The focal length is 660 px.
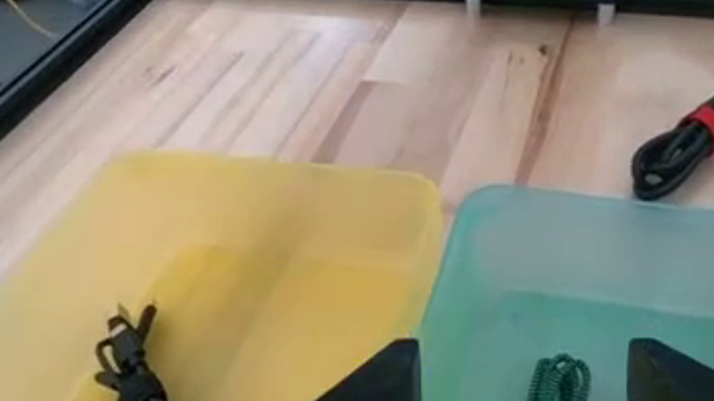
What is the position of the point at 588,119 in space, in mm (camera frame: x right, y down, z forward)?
(155, -55, 428)

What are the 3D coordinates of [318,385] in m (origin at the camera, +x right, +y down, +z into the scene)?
(-0.018, 0.092, 0.327)

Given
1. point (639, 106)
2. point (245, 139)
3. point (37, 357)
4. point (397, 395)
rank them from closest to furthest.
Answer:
point (397, 395)
point (37, 357)
point (639, 106)
point (245, 139)

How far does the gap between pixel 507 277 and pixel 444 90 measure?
0.19 m

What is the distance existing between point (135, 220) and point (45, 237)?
0.05 metres

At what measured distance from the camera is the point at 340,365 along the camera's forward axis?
1.088 feet

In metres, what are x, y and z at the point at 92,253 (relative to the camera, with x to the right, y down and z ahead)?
(-0.135, 0.029, 0.366)

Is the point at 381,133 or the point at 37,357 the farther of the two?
the point at 381,133

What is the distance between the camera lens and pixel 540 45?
50.0 centimetres

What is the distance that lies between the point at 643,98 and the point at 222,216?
0.28 meters

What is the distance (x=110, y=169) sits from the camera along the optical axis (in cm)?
37.8

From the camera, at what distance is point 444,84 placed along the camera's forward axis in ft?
1.60

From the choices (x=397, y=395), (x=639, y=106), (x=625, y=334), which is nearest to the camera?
(x=397, y=395)

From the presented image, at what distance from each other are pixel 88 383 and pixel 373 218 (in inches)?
6.68

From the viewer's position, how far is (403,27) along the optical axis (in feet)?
1.82

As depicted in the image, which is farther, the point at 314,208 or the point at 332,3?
the point at 332,3

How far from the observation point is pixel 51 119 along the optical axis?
1.821 ft

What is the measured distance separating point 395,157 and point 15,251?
0.24 meters

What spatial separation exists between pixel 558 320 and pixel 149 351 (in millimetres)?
215

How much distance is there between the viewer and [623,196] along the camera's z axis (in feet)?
1.22

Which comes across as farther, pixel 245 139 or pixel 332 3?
pixel 332 3

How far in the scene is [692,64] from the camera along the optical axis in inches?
17.67

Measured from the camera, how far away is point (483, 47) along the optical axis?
512 millimetres
